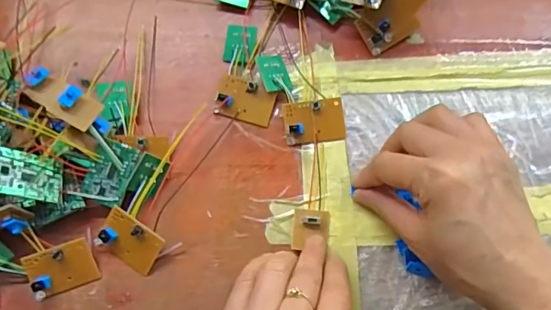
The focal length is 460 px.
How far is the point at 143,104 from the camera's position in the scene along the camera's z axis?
0.354 metres

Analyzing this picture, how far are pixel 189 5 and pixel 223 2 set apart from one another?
0.030 meters

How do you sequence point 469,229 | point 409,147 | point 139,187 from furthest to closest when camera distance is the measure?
point 139,187 → point 409,147 → point 469,229

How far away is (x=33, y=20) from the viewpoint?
1.269ft

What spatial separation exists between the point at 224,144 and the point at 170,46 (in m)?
0.096

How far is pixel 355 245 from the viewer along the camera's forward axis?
32.0 cm

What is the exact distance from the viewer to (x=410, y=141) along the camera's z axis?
29.1 centimetres

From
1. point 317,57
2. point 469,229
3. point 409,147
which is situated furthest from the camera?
point 317,57

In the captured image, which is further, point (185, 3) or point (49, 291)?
point (185, 3)

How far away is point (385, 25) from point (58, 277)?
0.294 metres

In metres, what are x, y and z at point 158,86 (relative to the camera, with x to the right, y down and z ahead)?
(-0.092, -0.053, 0.362)

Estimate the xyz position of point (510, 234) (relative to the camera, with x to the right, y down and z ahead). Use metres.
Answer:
(0.124, 0.042, 0.245)

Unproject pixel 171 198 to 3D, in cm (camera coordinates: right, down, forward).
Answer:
(-7.4, 3.1, 33.0)

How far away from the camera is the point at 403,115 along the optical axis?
349 mm

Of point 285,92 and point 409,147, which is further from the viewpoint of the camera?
point 285,92

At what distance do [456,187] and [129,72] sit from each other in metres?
0.250

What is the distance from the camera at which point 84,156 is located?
329 millimetres

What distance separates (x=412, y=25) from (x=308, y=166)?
13.7 cm

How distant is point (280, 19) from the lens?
1.237 feet

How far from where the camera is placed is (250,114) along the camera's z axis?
1.152ft

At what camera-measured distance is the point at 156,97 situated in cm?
35.8

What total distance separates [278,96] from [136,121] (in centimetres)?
10.8

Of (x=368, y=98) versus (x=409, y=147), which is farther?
(x=368, y=98)
